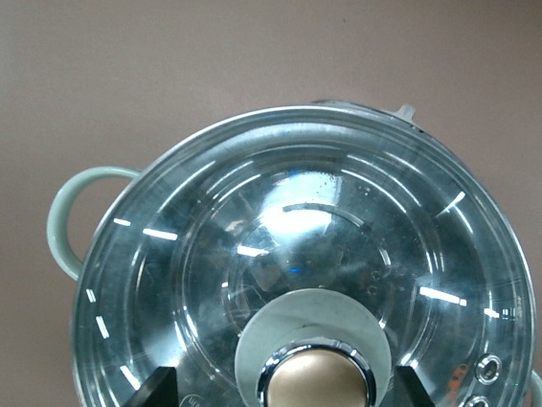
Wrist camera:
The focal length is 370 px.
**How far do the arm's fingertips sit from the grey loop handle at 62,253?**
14.6 centimeters.

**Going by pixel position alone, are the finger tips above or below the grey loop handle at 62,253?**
Below.

